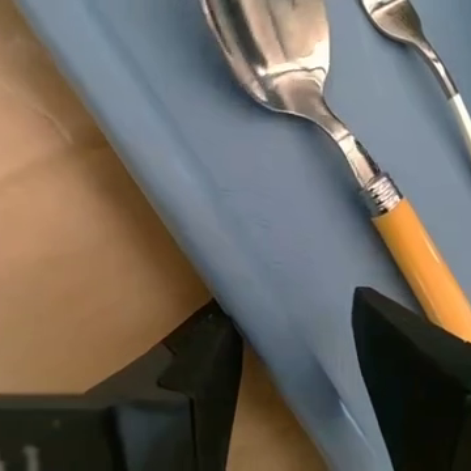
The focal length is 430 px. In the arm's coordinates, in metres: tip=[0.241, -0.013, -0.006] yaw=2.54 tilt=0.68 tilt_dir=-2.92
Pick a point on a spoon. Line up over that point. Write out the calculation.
Spoon: at (271, 32)
Where the gripper would land: (276, 312)
Gap right in the picture ~ -0.006 m
Gap up in the picture ~ 0.078 m
Picture right, in the arm's axes = (cos(yaw), sin(yaw)) = (cos(2.54), sin(2.54)) = (-0.824, 0.566)
Picture up, in the arm's axes = (-sin(yaw), cos(yaw)) = (-0.566, -0.824)
Move = gap right * picture right + gap up * picture up = -0.006 * (-0.824, 0.566) + 0.078 * (-0.566, -0.824) = (-0.039, -0.068) m
New position = tip + move = (0.241, -0.013) + (-0.039, -0.068) = (0.202, -0.081) m
Distance to move = sqrt((-0.039)**2 + (-0.068)**2) = 0.078 m
Lined up to begin with (within 0.02 m)? 0.078 >= 0.02, so no
